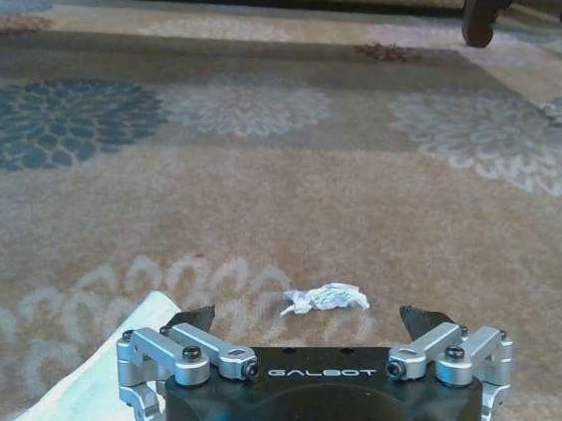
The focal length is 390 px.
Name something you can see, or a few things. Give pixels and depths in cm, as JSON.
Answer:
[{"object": "crumpled white scrap", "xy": [325, 299], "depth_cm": 36.1}]

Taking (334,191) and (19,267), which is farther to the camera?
(334,191)

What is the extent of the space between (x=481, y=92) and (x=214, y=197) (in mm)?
716

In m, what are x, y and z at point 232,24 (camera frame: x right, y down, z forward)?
(-0.162, -0.623, 1.335)

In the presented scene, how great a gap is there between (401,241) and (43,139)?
545 mm

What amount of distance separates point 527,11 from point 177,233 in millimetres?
2229

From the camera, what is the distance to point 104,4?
147.9 cm

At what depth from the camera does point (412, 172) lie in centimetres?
57.9

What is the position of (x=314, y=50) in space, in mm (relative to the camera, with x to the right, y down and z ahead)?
(94, -446, 1106)

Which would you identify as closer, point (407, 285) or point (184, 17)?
point (407, 285)

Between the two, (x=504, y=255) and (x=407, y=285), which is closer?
(x=407, y=285)

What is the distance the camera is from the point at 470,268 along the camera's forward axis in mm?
416

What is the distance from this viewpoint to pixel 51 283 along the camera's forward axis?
37.4 cm

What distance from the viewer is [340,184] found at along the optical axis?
0.541 metres

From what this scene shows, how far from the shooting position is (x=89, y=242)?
42.5 cm

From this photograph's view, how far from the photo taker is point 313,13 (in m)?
1.580

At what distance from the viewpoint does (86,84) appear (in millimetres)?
808

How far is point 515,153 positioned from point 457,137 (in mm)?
96
